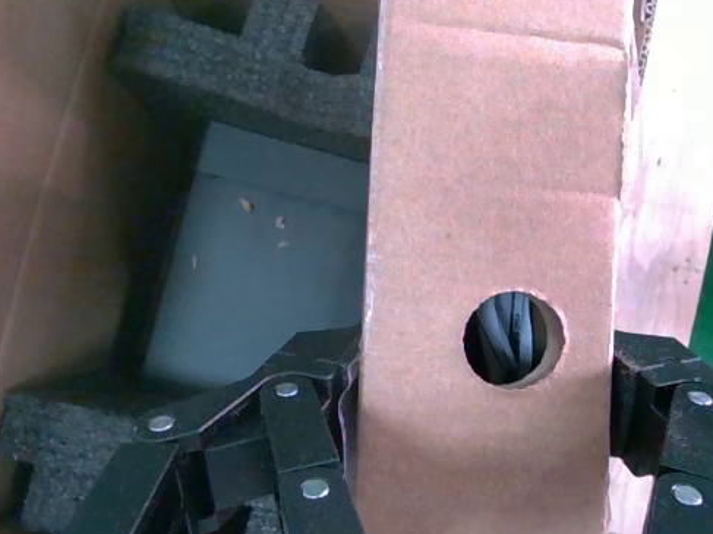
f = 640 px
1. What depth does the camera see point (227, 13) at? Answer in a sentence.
The camera sees point (227, 13) at a depth of 50.5 cm.
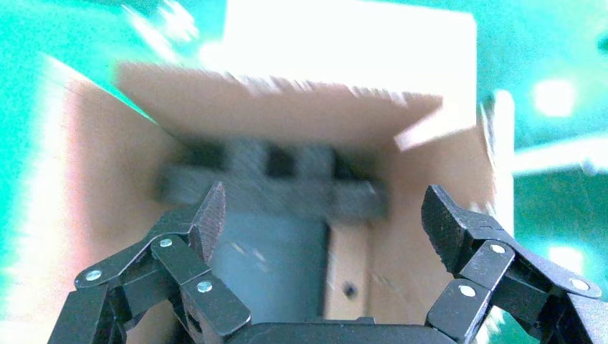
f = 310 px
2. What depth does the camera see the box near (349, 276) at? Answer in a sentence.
The camera sees the box near (349, 276) at a depth of 42.7 cm.
